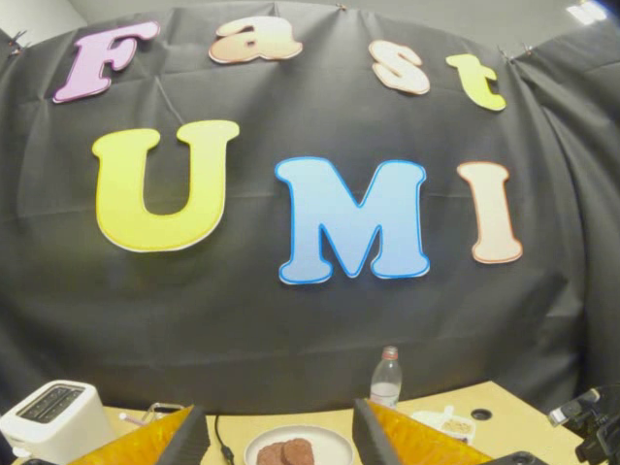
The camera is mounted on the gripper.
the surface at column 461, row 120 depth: 78.1 centimetres
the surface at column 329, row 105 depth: 71.3 centimetres
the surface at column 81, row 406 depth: 34.9 centimetres
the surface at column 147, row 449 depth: 7.7 centimetres
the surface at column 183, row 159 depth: 63.5 centimetres
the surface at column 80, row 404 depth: 35.1 centimetres
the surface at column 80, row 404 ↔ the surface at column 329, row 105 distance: 90.7 centimetres
